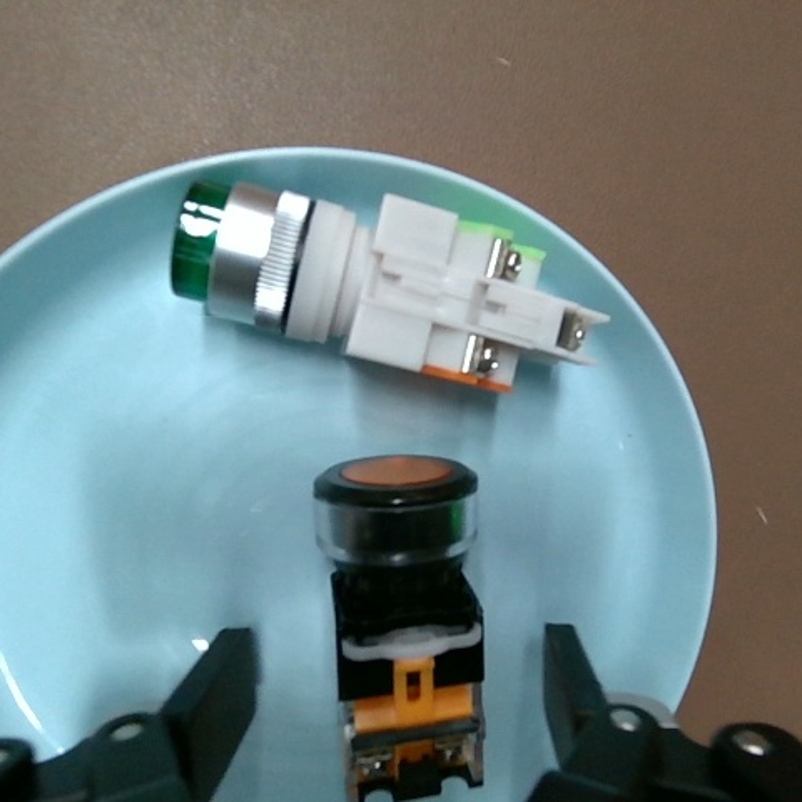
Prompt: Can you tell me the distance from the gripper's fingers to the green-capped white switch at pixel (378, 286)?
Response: 3.8 inches

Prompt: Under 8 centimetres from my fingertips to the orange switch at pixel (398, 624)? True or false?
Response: true

